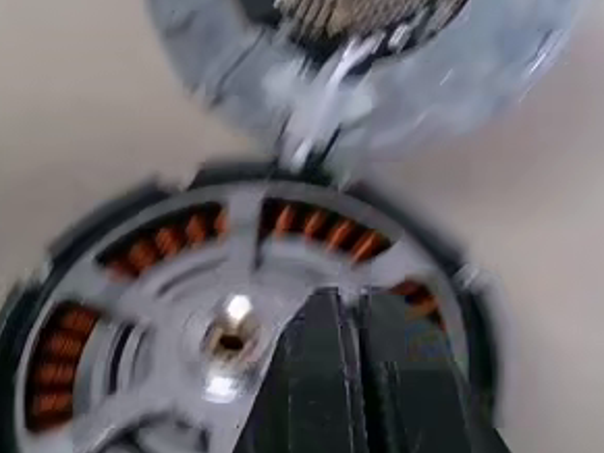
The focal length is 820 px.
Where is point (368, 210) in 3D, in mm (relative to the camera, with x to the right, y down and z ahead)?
(13, -3, 159)

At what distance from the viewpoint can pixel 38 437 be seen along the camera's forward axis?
133 mm

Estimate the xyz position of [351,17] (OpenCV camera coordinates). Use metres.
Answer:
(0.010, -0.042, 0.160)

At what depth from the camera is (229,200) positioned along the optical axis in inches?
6.41

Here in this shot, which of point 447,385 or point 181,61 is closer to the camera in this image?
point 447,385

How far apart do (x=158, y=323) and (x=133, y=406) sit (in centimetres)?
1.7

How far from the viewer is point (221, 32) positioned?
16.6 centimetres

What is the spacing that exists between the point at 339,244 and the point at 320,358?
0.247 ft

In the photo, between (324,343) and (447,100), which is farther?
(447,100)

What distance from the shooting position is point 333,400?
75 mm

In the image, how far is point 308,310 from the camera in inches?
3.54

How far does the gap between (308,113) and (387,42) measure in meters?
0.021

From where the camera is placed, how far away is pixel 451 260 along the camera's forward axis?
5.83 inches

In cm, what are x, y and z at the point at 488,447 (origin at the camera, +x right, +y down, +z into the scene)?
(1.6, 1.9, 7.2)

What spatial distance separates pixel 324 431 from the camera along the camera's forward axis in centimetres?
7.2

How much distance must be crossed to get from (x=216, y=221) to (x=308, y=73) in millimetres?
35

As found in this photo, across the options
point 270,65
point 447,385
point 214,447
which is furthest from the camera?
point 270,65

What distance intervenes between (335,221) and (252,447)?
89 mm

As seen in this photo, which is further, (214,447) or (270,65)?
(270,65)

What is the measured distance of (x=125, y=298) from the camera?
152mm

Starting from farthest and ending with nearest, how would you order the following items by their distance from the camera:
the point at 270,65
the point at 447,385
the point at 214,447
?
1. the point at 270,65
2. the point at 214,447
3. the point at 447,385

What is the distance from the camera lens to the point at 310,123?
0.530 ft
